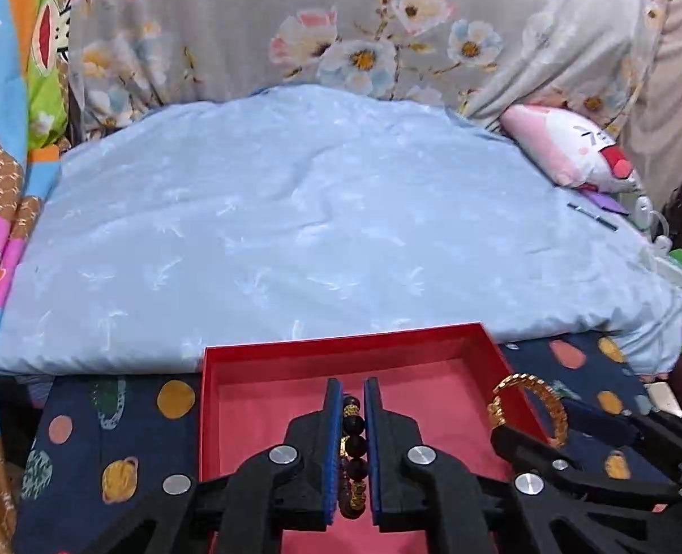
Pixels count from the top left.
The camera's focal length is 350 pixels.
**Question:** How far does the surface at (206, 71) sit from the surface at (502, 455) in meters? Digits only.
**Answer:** 1.001

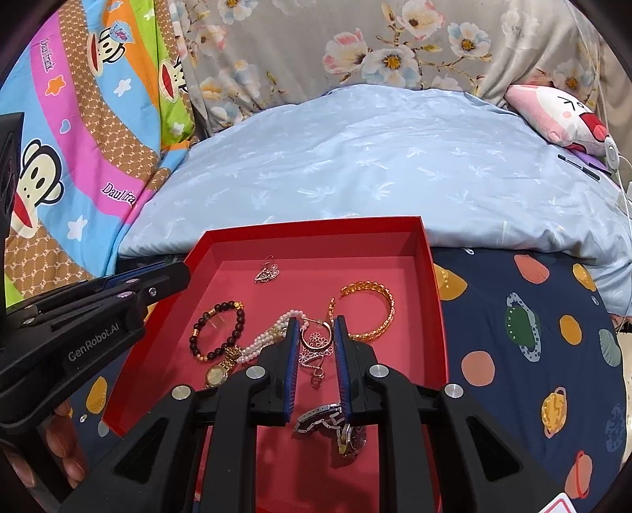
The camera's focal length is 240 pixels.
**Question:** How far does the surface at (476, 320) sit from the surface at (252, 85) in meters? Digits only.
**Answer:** 1.064

